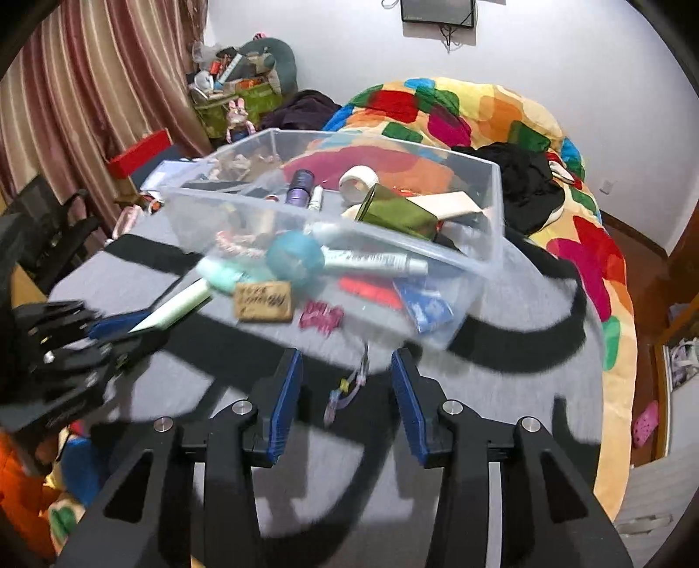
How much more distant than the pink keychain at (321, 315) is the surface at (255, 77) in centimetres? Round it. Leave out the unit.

113

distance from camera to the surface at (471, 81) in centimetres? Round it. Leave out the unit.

107

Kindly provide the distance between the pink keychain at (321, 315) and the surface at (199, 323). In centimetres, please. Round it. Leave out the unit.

9

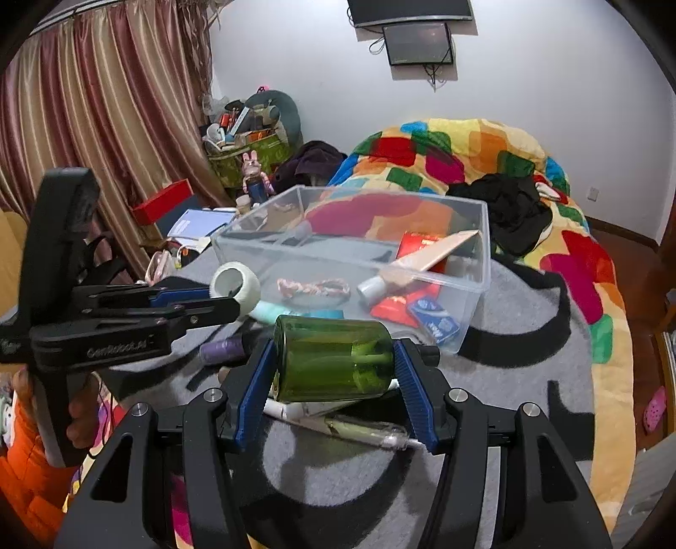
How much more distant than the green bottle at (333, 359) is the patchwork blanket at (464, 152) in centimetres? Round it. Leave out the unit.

60

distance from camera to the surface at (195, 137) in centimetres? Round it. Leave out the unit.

159

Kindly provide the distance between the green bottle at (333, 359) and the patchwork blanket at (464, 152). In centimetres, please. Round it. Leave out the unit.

86

